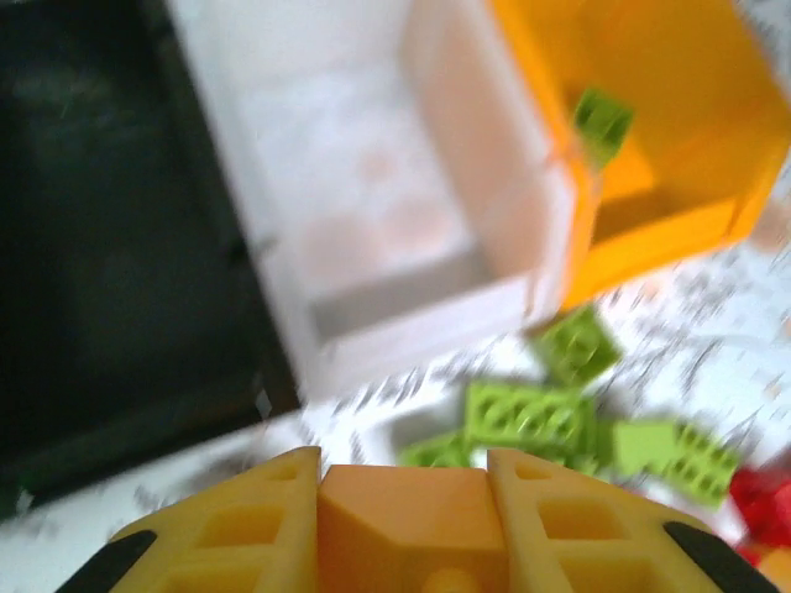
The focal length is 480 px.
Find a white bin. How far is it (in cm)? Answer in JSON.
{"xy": [404, 200], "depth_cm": 25.5}
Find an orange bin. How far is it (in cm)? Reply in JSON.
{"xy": [685, 188], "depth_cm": 27.4}
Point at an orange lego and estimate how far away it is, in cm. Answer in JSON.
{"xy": [415, 528], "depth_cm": 6.8}
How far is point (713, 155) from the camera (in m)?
0.256
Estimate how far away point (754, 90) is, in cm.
23.3
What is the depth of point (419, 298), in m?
0.245
